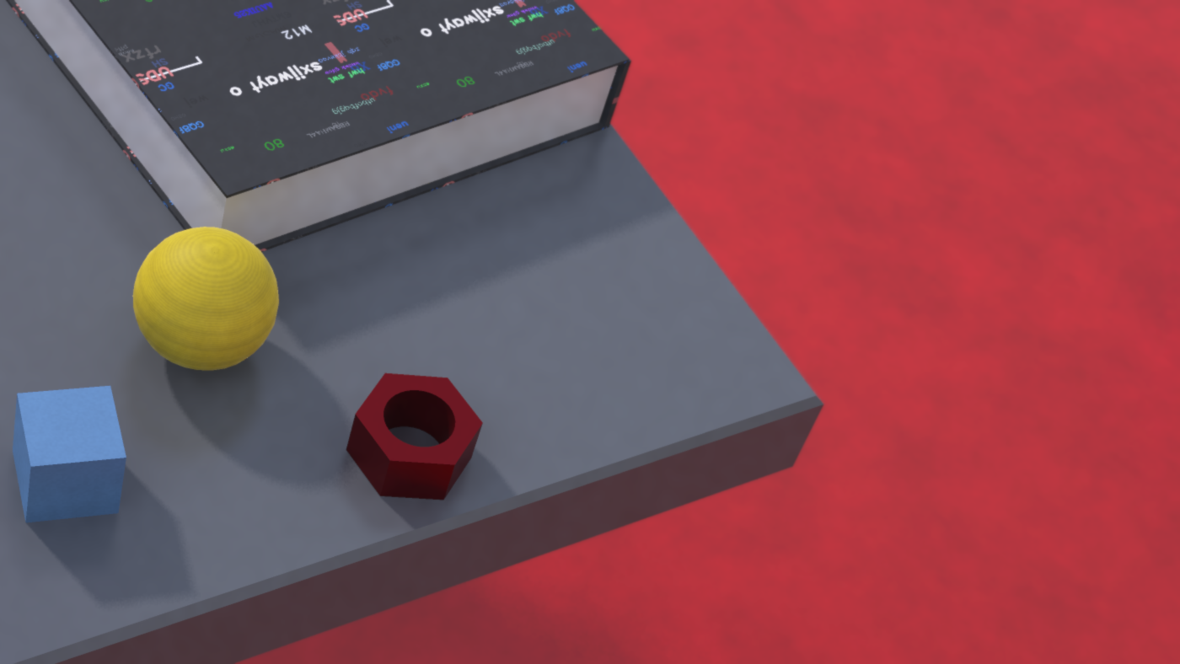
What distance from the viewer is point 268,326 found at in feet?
1.651

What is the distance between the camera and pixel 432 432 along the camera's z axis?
0.517 m

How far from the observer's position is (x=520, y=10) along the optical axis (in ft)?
1.931

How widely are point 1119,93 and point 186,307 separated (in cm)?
142.8

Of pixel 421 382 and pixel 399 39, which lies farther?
pixel 399 39

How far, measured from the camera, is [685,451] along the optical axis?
21.13 inches

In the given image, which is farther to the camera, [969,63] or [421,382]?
[969,63]

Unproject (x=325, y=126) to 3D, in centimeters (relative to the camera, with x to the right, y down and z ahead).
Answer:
(-6.5, -5.0, 54.1)

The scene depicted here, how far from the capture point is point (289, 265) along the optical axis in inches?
21.36

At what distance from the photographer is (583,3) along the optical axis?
1.714m

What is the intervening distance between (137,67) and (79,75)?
0.105 ft

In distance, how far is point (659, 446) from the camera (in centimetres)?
53.3

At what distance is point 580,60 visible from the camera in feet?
1.906

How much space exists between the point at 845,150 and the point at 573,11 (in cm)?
109.9

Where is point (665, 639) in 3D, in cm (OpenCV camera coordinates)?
(4.6, 18.6, 132.9)

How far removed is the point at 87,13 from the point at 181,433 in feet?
0.384

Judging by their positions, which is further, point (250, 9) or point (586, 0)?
point (586, 0)

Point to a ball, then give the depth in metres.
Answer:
[206,298], 0.491 metres
